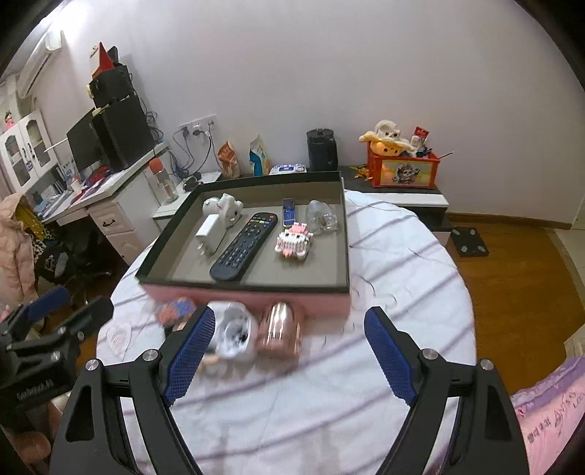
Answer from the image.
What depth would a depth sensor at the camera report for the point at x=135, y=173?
92.2 cm.
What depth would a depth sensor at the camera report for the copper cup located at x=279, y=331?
20.7 cm.
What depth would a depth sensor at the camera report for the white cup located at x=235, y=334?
21.7 cm.
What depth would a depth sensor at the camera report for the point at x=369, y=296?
25.4 cm.
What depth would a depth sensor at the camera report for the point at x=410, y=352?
7.2 cm.
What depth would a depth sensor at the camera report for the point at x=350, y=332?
22.8 cm.
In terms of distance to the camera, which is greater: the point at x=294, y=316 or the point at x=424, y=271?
The point at x=424, y=271.
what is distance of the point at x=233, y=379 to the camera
20.8 cm.
